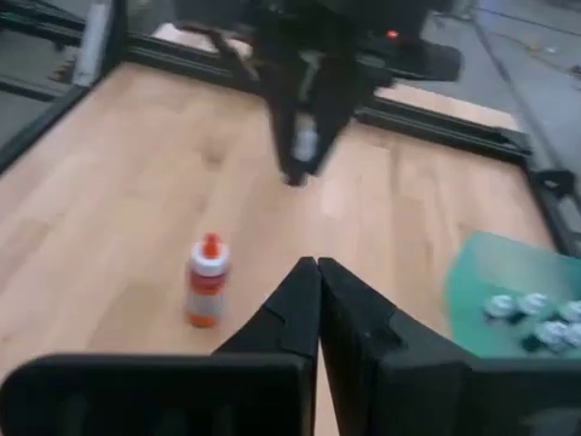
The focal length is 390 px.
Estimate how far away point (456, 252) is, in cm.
50.4
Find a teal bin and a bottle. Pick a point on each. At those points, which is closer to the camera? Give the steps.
Teal bin: at (500, 267), depth ≈ 46.7 cm
Bottle: at (210, 259), depth ≈ 30.8 cm
Depths: 30.8 < 46.7
Closer: bottle
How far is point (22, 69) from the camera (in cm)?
60.7
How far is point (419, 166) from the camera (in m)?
0.62
